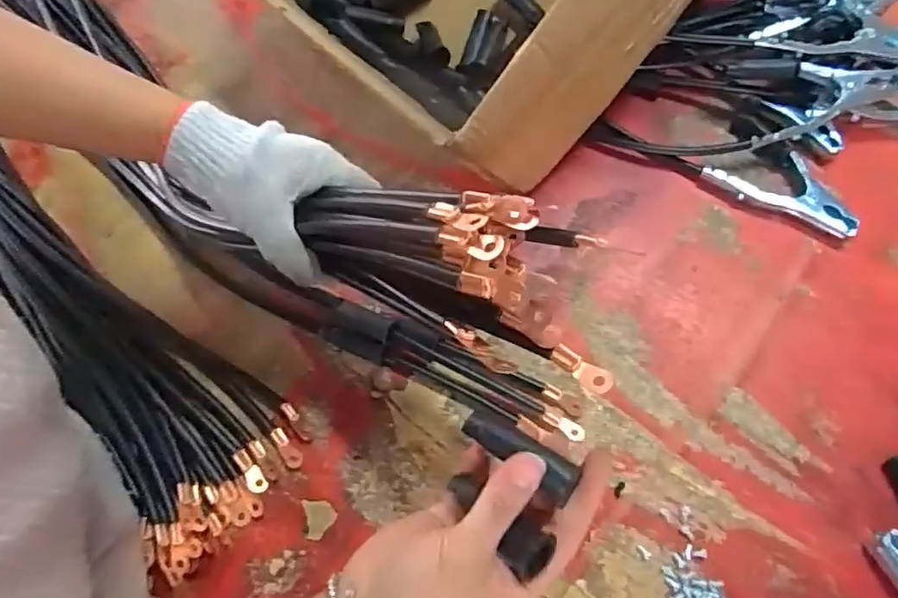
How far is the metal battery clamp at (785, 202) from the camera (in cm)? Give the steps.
Opposite edges: (700, 169), (858, 226)
True size: about 15.3 cm
Apparent size = sqrt((858 - 700)^2 + (226 - 169)^2) = 168 px
Focal length: about 600 px
Depth = focal length * true size / apparent size = 600 * 15.3 / 168 = 54.6 cm
